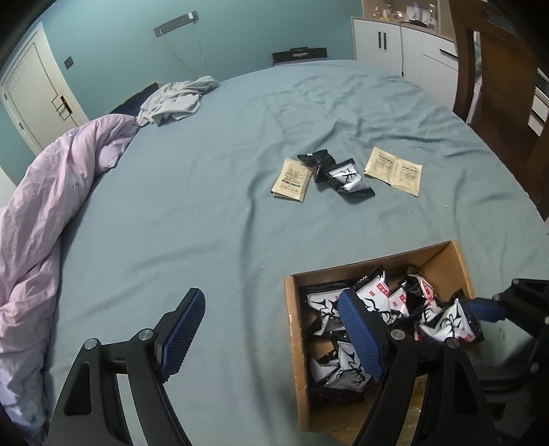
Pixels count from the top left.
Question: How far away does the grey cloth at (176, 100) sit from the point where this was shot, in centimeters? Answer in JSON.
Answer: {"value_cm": 55.9}

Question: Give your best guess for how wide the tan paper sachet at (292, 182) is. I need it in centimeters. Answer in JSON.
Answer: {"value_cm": 4.5}

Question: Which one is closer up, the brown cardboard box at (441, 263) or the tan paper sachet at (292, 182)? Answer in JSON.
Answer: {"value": "brown cardboard box"}

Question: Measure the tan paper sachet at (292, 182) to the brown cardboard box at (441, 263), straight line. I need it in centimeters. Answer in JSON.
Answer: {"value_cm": 22.8}

